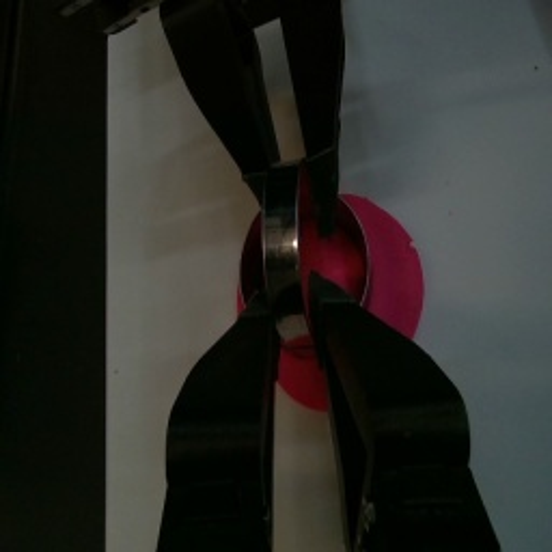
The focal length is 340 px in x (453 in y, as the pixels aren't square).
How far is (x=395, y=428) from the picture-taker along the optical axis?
71 mm

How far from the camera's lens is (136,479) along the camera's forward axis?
18.1cm

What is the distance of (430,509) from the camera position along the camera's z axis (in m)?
0.065

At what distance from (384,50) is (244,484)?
0.173 metres

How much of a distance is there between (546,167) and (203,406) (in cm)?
17.0

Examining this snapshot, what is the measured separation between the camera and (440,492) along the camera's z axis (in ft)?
0.221

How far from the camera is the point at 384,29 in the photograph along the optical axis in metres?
0.177

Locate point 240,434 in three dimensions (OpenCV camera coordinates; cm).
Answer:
(-0.7, 2.5, 7.1)

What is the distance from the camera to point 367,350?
3.71 inches

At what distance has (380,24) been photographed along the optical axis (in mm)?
178

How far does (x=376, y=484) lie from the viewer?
0.238ft

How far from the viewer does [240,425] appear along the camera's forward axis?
0.235 feet

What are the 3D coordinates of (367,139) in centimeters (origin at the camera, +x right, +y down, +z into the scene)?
(4.7, -5.2, 17.1)

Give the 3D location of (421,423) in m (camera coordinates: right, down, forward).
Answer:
(0.031, 0.023, 0.071)
